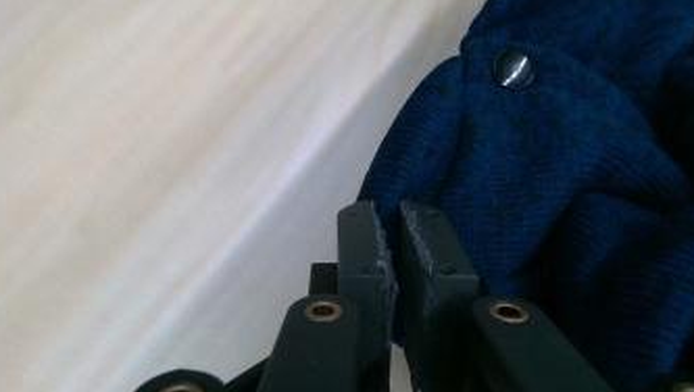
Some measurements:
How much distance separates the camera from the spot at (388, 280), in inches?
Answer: 3.1 in
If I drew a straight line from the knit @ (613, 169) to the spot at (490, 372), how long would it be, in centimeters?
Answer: 7.7 cm
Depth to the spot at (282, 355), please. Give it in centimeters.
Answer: 6.1 cm
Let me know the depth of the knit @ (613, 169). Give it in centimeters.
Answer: 11.4 cm
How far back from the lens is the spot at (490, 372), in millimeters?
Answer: 61 mm
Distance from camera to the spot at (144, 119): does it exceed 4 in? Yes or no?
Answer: Yes
